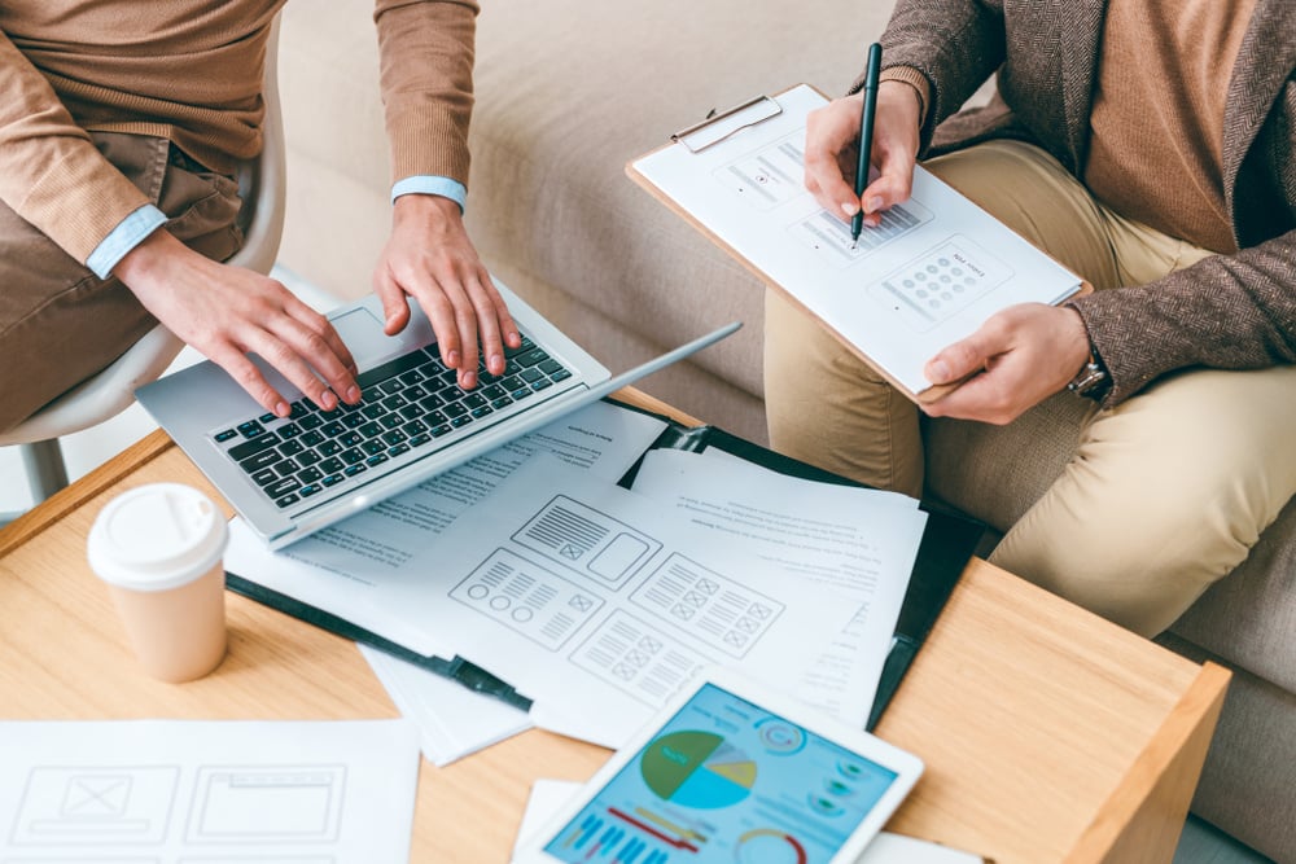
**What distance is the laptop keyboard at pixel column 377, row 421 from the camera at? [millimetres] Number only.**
1056

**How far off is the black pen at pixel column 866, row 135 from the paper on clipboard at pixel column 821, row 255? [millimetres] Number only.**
79

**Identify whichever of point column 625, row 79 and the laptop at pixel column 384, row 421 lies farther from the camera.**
point column 625, row 79

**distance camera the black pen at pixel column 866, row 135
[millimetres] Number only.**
1113

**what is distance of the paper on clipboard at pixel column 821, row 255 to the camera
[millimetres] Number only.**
1120

